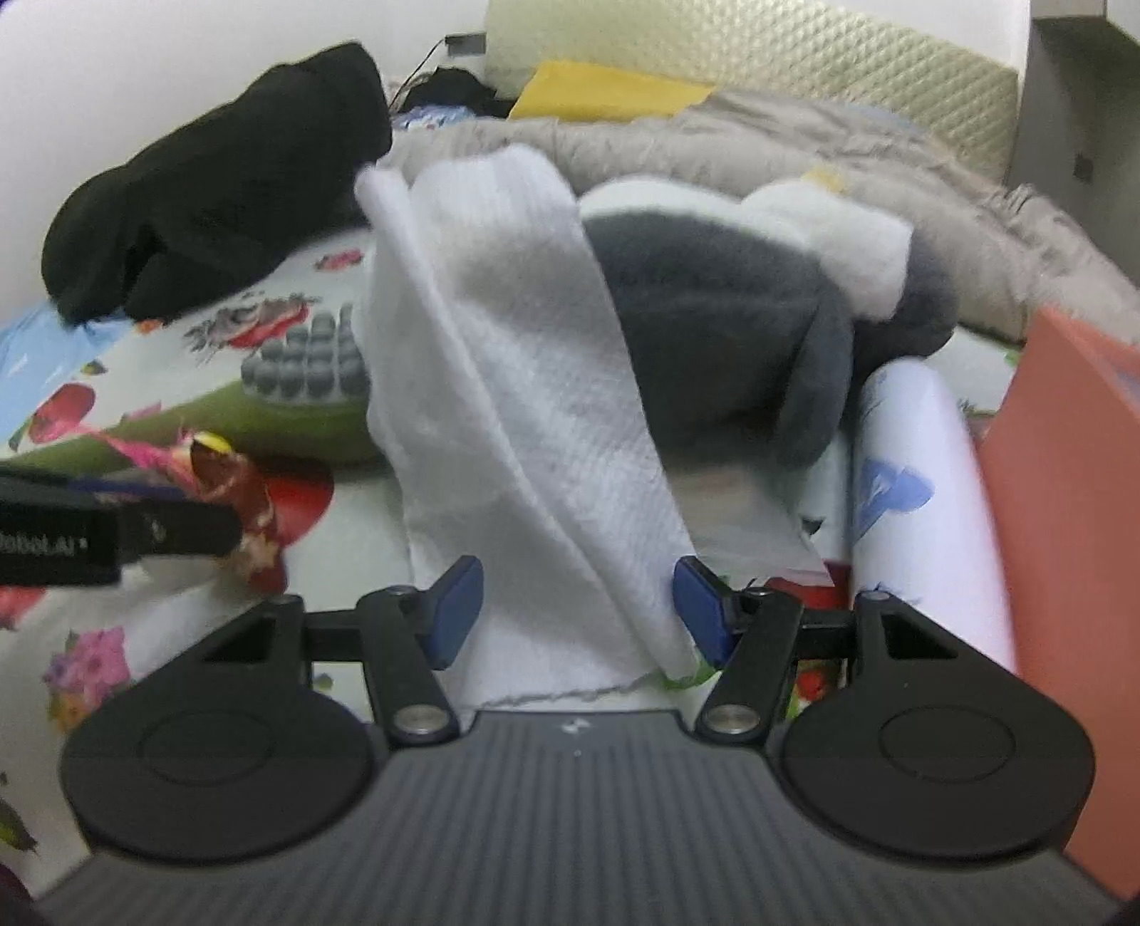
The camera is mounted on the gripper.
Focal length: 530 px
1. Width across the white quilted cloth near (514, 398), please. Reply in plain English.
In reality, the white quilted cloth near (514, 398) is 3.6 inches wide.
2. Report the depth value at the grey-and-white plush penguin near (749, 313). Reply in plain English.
From where the picture was taken, the grey-and-white plush penguin near (749, 313) is about 7.7 inches away.
